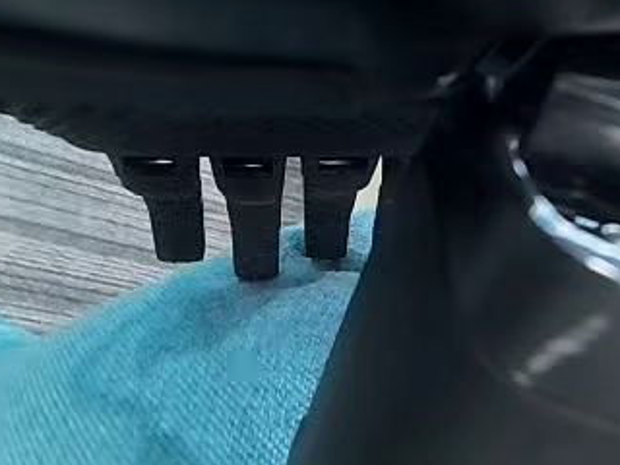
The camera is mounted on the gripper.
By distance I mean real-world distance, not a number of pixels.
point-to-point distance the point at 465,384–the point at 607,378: 1.6cm
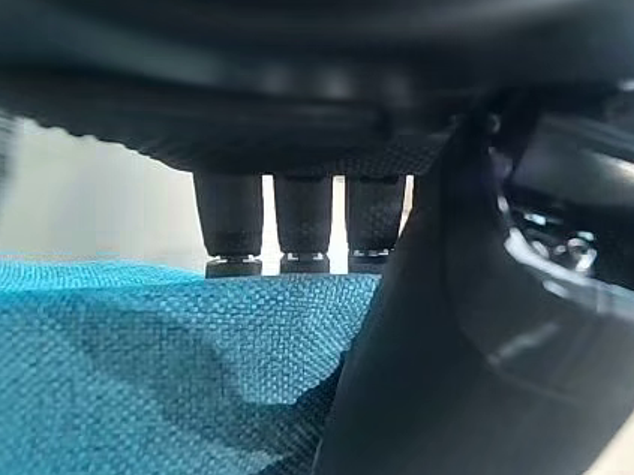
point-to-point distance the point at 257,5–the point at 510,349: 6.3cm
